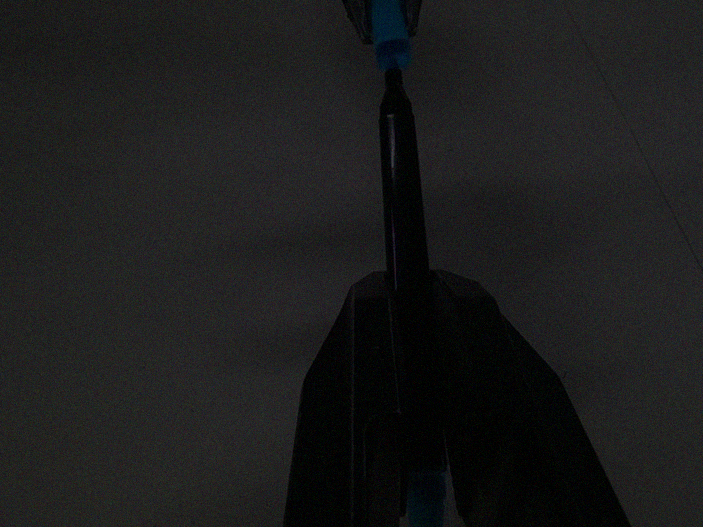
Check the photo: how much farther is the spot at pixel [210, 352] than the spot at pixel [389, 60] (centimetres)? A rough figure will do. 5 cm
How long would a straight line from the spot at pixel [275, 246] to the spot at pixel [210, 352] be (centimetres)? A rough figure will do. 5 cm
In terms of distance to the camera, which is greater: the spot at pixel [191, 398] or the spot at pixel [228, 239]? The spot at pixel [228, 239]
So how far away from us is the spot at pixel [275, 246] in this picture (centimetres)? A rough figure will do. 19 cm
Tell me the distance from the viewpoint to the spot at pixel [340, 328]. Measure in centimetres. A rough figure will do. 7 cm
